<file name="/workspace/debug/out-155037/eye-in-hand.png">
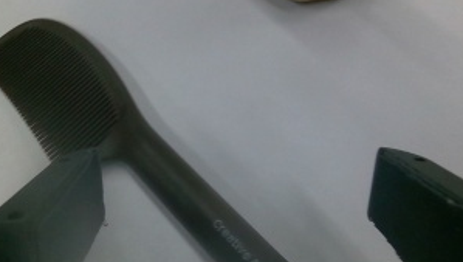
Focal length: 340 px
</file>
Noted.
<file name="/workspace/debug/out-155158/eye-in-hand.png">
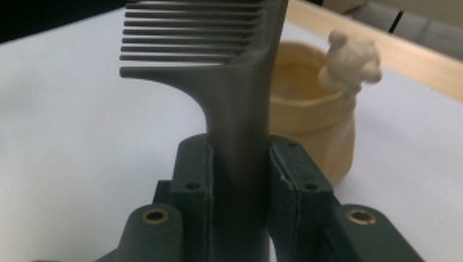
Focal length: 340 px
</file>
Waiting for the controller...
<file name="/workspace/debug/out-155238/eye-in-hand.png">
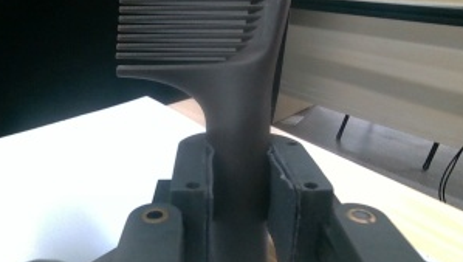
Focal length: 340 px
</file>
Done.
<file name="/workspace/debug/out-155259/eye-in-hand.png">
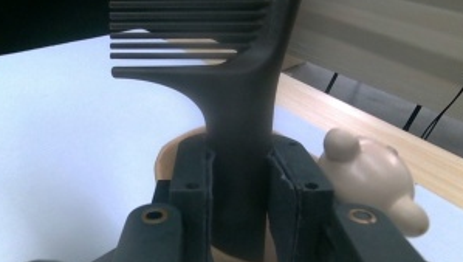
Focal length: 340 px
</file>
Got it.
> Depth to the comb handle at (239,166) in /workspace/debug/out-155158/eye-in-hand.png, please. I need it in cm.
9.0 centimeters.
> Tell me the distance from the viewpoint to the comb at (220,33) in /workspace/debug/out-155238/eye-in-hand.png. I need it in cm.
8.5 centimeters.
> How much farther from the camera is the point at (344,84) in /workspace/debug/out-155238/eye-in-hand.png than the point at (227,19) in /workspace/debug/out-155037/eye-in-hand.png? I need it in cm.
128.3 centimeters.
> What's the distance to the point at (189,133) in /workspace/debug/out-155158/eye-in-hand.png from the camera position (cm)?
28.6 centimeters.
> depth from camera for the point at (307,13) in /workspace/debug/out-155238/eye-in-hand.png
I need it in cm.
151.0 centimeters.
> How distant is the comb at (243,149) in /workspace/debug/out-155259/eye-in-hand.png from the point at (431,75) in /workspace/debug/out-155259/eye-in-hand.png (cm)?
133.9 centimeters.
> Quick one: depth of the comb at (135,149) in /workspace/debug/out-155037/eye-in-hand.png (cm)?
14.7 centimeters.
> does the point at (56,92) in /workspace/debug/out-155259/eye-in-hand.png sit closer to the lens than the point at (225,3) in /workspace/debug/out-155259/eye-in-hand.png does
Nope.
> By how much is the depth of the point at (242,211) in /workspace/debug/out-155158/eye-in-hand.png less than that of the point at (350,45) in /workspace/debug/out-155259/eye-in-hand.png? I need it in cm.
132.6 centimeters.
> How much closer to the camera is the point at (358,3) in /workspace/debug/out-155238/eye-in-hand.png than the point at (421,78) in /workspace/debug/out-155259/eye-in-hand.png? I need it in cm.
26.7 centimeters.
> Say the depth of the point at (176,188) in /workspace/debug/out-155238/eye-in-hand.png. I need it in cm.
7.2 centimeters.
